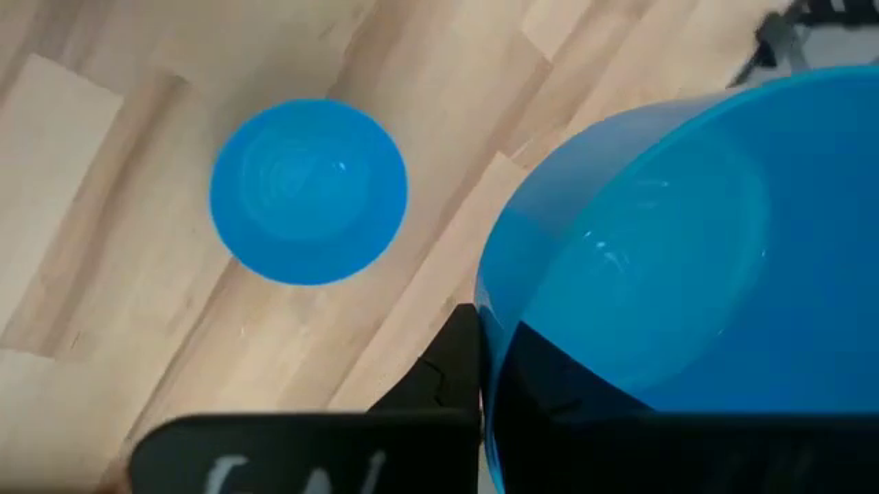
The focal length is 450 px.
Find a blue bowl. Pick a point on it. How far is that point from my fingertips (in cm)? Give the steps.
Where the fingertips would meet: at (484, 329), depth ≈ 11.0 cm
Blue bowl: at (309, 170), depth ≈ 30.3 cm
Ahead = object depth - fingertip depth = 30.3 - 11.0 = 19.3 cm
Right of the fingertips ≈ -10.1 cm
Down from the fingertips ≈ -7.4 cm
Total distance = √(ahead² + right² + down²) = √(19.3² + (-10.1)² + (-7.4)²) = 23.0 cm
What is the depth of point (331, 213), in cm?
32.2
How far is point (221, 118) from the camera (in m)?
0.27
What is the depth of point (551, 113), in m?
0.38
